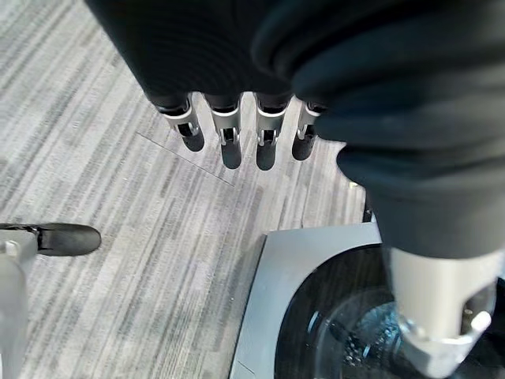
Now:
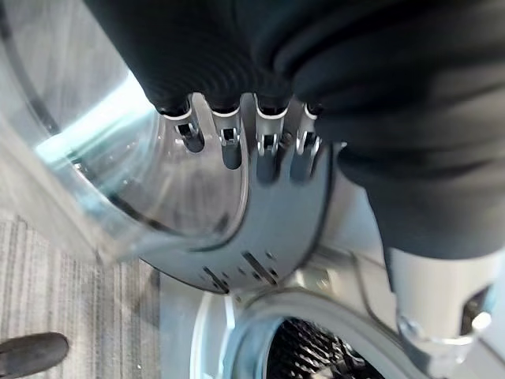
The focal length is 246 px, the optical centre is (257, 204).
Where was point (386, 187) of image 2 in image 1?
on the gripper
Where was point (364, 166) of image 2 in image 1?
on the gripper
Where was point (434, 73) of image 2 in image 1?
on the gripper
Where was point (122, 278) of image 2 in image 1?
[242, 233]
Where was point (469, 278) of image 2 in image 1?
on the gripper
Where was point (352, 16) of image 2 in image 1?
on the gripper
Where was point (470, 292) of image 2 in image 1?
on the gripper
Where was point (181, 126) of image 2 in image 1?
on the gripper
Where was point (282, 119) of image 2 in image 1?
on the gripper
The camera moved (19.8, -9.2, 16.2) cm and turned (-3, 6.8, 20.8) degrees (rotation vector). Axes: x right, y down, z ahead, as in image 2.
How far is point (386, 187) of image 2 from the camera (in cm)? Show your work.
Match in image 1: it moves with the camera, so can't triangulate
Estimated depth ≈ 5.9 cm
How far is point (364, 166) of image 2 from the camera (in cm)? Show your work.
Match in image 1: it moves with the camera, so can't triangulate
Estimated depth ≈ 6.2 cm
